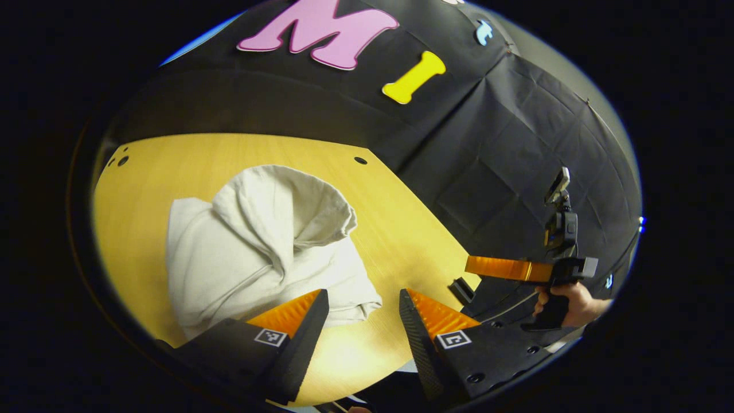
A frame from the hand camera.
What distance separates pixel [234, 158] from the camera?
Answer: about 0.342 metres
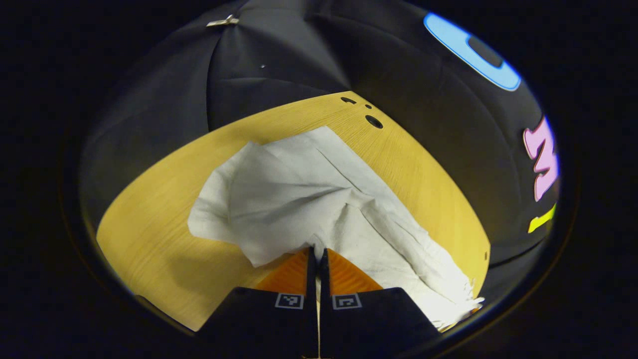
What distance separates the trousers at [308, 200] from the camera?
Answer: about 0.164 metres
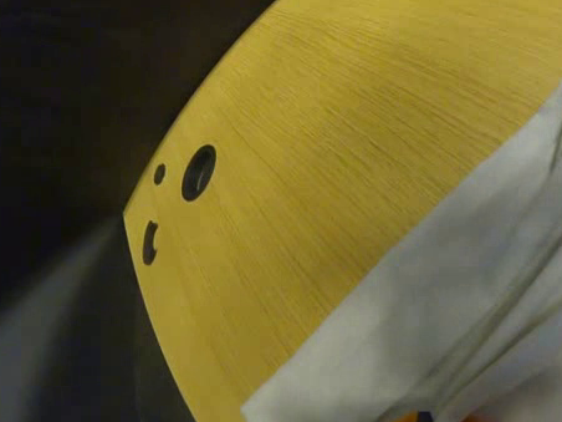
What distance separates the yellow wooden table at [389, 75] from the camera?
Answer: about 0.226 metres
